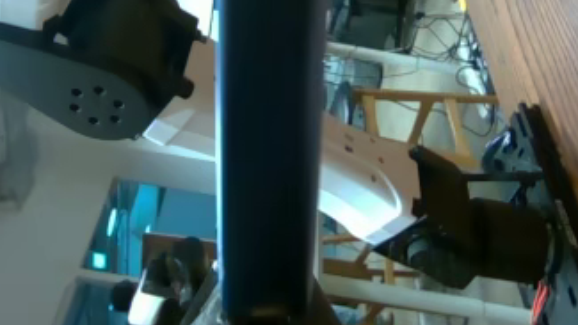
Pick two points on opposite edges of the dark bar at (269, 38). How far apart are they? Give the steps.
Actual span ≈ 1.1 cm
Endpoints: (222, 37), (325, 40)
Span in the image = √((325 − 222)² + (40 − 37)²) = 103 px
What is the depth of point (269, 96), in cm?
6.5
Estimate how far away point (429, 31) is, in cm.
345.2
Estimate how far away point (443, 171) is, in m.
0.466
